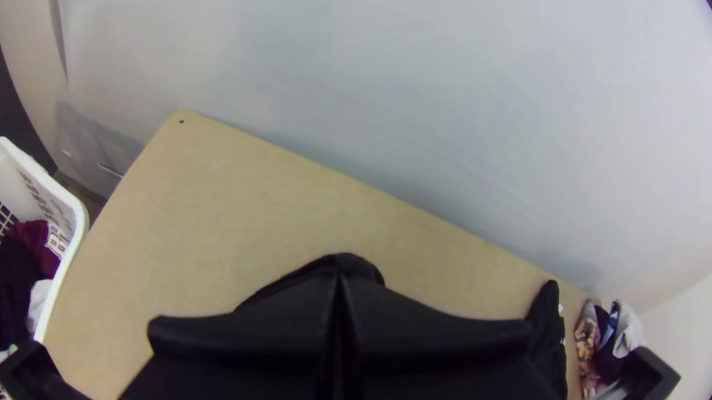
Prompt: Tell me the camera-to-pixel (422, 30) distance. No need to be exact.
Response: Roughly 25 cm

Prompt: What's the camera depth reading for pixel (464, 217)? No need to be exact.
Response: Roughly 50 cm

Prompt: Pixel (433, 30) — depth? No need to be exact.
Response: Roughly 25 cm

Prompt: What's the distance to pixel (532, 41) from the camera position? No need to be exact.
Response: Roughly 23 cm

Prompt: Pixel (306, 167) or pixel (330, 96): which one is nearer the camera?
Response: Pixel (330, 96)

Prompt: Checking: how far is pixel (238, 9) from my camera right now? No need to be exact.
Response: Roughly 25 cm

